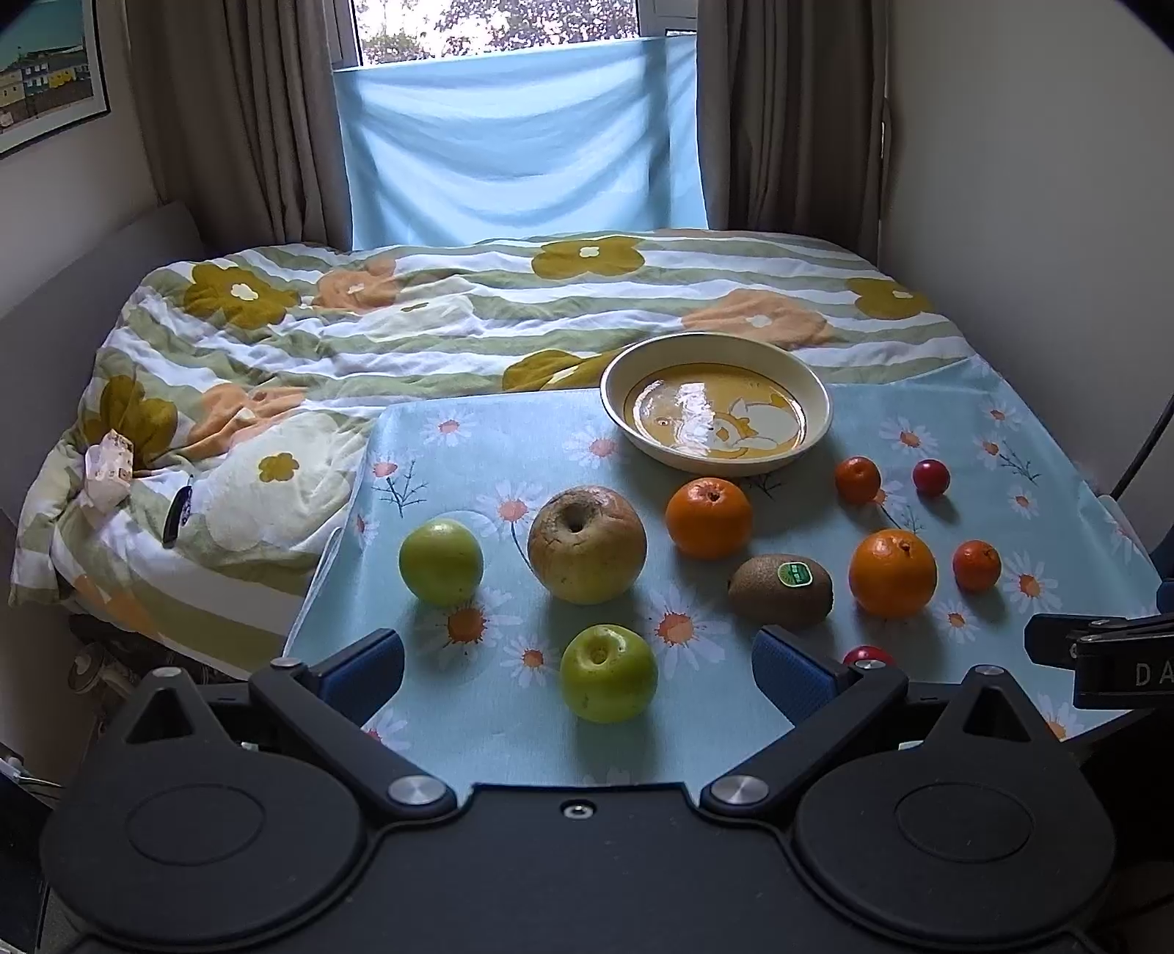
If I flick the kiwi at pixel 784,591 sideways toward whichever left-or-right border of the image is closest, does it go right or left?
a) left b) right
b) right
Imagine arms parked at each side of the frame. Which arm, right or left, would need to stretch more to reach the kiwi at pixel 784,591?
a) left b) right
a) left
